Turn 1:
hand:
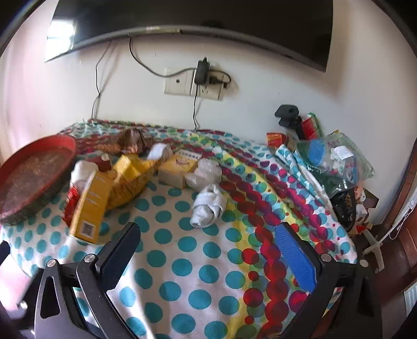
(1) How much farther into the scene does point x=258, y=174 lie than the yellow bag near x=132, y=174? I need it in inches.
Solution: 4.9 in
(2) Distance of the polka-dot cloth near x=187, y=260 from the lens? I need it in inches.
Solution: 6.9 in
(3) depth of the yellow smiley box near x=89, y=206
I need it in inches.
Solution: 5.7 in
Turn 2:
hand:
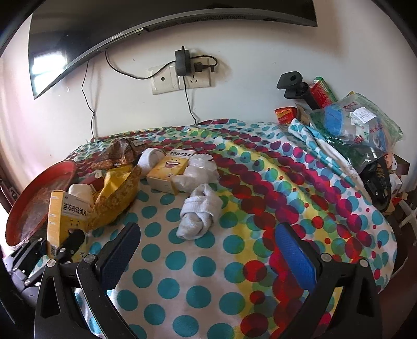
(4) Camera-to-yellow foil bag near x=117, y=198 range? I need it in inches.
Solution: 7.3 in
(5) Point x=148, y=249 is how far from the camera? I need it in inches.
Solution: 6.8 in
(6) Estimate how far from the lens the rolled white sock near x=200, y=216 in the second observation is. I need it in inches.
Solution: 6.7 in
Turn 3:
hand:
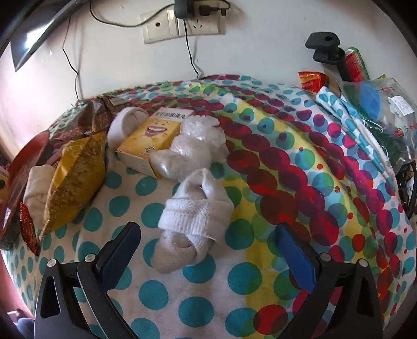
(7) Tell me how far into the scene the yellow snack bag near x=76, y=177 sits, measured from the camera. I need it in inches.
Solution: 3.8 in
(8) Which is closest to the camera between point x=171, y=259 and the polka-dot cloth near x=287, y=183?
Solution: Point x=171, y=259
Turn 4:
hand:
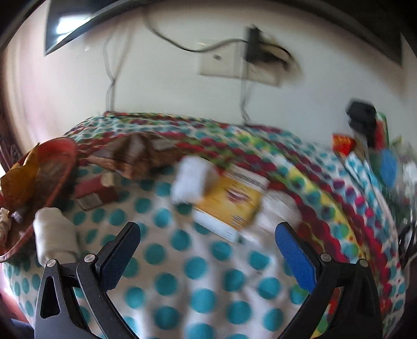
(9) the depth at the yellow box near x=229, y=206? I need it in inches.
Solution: 6.3 in
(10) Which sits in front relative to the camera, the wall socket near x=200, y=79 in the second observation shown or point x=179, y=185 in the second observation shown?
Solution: Point x=179, y=185 in the second observation shown
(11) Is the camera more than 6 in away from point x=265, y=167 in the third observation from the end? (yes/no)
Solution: Yes
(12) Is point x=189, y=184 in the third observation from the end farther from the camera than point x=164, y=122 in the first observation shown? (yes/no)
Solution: No
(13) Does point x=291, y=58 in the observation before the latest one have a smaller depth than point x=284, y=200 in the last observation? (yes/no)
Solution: No
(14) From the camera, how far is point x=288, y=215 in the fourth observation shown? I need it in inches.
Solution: 5.6 in
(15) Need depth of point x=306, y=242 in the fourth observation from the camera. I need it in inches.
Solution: 3.0 in
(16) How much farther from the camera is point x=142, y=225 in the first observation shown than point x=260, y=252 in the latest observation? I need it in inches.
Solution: 1.9 in
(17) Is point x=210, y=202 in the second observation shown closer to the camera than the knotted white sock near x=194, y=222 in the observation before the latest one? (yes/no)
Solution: No
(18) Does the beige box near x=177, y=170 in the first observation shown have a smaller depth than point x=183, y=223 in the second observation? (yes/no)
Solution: No
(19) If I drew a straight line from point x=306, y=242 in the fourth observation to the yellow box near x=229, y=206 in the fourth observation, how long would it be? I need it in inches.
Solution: 3.6 in
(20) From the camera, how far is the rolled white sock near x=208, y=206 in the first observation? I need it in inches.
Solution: 8.5 in
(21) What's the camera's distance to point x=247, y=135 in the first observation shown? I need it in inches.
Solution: 20.4 in
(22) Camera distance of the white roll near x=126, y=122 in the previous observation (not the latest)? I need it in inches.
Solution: 6.2 in
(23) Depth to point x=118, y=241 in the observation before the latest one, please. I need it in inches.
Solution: 3.1 in
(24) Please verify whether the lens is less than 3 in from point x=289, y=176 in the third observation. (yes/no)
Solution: No
